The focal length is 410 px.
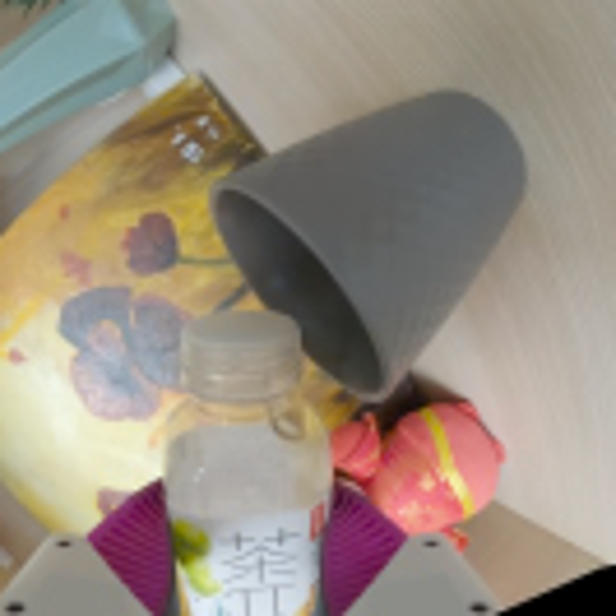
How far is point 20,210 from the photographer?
322 millimetres

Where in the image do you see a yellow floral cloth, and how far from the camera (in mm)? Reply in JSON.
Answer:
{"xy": [118, 266], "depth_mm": 290}

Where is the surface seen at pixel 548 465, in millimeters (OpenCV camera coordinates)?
(194, 118, 255)

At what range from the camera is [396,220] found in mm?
101

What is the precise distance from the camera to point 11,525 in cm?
32.6

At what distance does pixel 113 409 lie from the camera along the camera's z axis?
309mm

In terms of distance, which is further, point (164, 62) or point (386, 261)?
point (164, 62)

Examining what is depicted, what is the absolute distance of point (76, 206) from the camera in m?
0.274

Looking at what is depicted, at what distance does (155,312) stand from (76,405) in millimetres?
112

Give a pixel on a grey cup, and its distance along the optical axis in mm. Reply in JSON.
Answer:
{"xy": [386, 220], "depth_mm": 100}

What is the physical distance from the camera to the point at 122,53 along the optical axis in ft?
0.736

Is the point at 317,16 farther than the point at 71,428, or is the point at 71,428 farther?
the point at 71,428

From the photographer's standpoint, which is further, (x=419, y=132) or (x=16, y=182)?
(x=16, y=182)

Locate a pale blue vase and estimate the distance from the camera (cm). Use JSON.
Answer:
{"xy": [39, 81], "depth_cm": 20.1}

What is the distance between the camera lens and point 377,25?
0.476 feet

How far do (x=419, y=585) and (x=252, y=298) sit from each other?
0.858 feet

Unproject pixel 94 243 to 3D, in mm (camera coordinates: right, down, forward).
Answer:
(-164, -52, 283)

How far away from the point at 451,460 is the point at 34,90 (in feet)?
1.331

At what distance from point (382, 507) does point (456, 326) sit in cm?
14.7

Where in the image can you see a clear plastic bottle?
(247, 497)

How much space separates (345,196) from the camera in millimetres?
99
